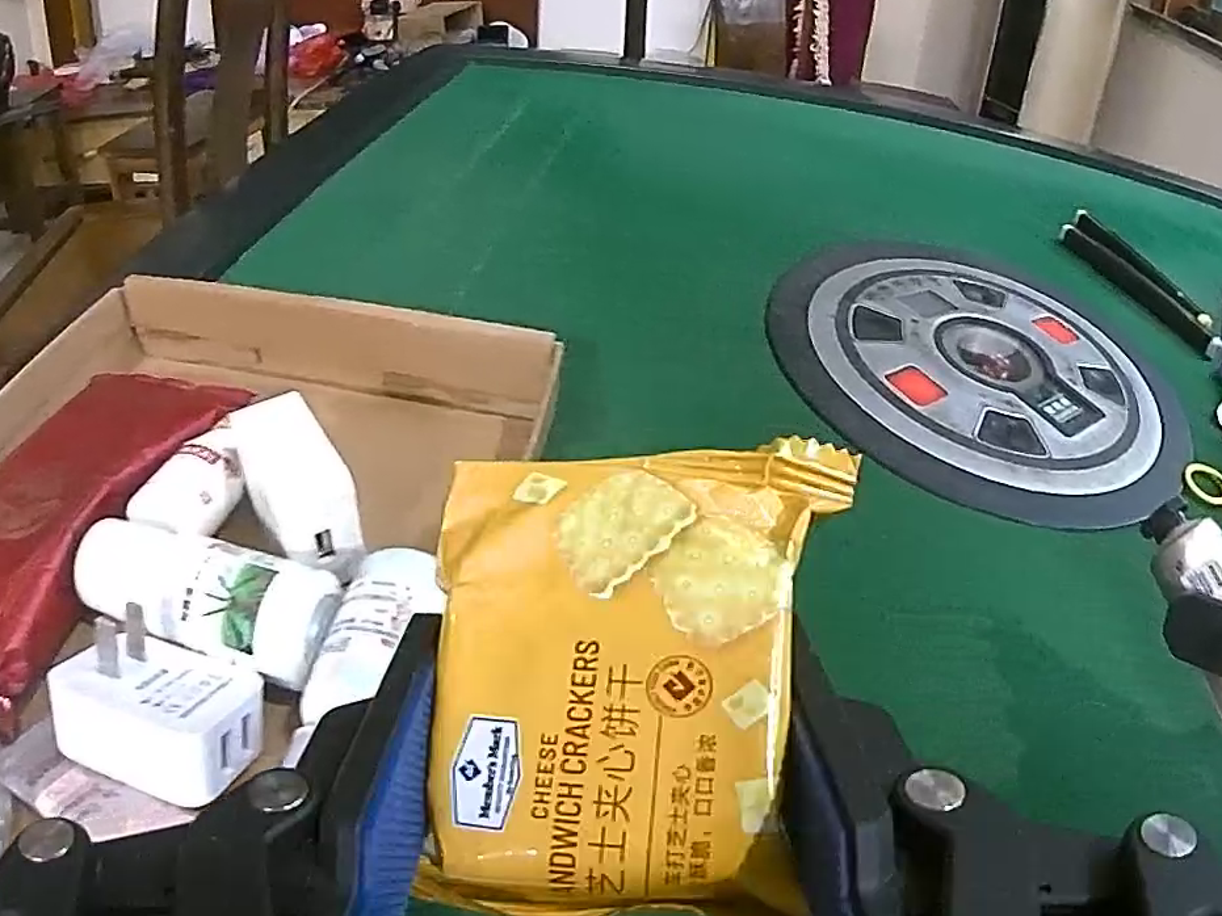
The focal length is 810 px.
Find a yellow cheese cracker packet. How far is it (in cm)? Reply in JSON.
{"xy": [612, 680], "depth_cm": 9.8}
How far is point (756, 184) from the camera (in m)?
0.513
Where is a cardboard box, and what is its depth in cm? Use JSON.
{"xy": [408, 390], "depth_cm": 31.0}
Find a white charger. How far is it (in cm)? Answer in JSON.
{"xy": [167, 722], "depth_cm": 15.7}
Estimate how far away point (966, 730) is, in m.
0.213
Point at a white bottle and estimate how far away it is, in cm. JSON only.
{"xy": [211, 597], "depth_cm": 18.9}
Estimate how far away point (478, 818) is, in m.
0.089
